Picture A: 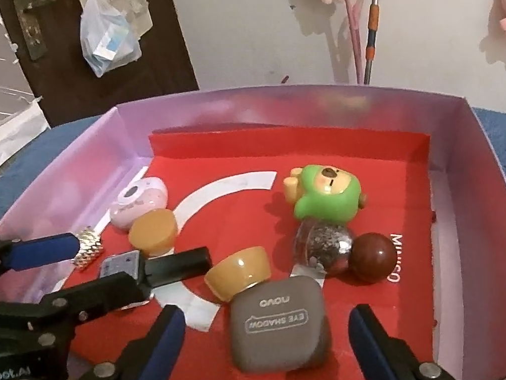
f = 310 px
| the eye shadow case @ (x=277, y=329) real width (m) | 0.047 |
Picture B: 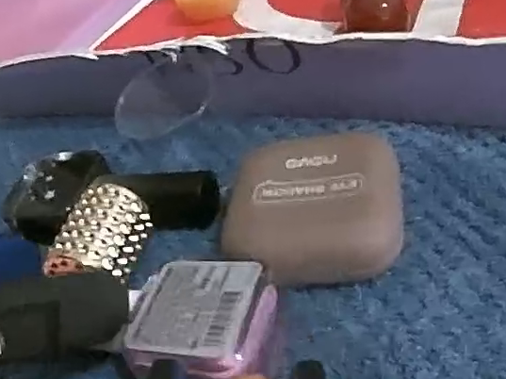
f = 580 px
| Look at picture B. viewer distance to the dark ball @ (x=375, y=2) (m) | 0.211 |
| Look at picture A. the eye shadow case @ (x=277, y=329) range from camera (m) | 0.136 |
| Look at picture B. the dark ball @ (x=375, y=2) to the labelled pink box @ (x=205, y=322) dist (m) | 0.151 |
